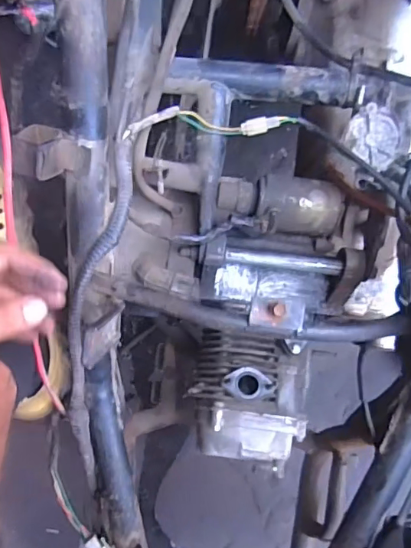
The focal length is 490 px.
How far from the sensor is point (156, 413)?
2.311 ft

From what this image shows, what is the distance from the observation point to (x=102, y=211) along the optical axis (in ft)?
1.296

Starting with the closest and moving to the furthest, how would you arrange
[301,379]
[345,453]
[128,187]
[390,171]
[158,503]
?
[128,187]
[390,171]
[301,379]
[345,453]
[158,503]

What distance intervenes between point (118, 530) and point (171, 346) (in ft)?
0.962

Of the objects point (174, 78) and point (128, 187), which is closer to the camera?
point (128, 187)

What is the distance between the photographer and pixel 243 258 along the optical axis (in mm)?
527

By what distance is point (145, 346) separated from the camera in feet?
2.845

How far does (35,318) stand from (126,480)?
0.857ft

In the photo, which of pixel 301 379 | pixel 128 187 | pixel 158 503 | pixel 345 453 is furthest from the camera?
pixel 158 503

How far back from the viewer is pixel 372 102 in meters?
0.469

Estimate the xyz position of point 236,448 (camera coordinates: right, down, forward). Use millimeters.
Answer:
(33, 186, 512)

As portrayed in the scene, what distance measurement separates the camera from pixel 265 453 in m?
0.511

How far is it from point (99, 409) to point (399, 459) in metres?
0.304

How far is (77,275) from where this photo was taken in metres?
0.415

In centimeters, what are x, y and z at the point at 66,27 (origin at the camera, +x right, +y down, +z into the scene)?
(-9.1, -15.9, 32.7)

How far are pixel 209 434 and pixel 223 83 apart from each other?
35.6 centimetres

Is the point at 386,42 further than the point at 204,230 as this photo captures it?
Yes

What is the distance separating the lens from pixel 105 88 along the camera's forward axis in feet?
1.177

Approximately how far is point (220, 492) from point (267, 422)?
0.500m

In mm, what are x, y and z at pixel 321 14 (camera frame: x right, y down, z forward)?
(132, -299, 613)

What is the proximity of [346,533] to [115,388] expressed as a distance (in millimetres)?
282

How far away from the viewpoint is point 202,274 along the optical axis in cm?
53.8

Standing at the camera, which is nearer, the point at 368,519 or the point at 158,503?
the point at 368,519
